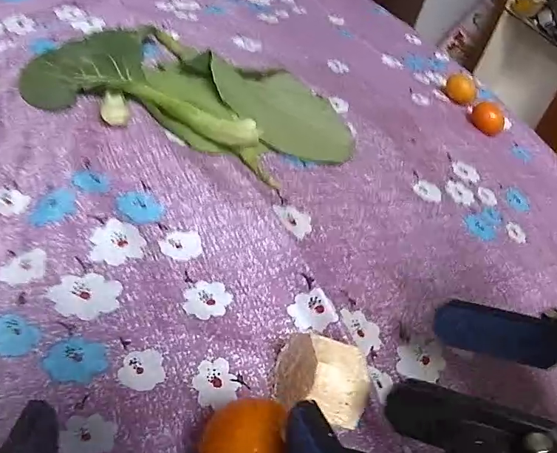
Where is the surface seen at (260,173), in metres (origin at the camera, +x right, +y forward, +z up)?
(-0.009, 0.243, 0.028)

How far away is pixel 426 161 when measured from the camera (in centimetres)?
32.0

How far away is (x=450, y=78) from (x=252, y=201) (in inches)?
12.51

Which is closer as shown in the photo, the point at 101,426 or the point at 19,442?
the point at 19,442

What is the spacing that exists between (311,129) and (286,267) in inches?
4.80

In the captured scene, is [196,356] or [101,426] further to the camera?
[196,356]

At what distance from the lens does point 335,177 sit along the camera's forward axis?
0.267 metres

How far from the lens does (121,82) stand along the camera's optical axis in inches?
9.93

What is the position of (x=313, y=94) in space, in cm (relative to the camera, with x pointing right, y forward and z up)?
(2.9, 33.0, 9.8)

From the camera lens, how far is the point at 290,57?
37.6cm

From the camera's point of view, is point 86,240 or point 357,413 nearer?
point 357,413

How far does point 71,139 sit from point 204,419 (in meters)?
0.162

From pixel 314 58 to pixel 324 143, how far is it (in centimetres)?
14.1

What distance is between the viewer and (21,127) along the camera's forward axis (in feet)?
0.722

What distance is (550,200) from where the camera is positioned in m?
0.365

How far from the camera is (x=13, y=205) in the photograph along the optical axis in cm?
18.0

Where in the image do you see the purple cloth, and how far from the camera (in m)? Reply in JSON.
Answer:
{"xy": [100, 250], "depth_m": 0.178}

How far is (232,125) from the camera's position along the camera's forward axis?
238mm
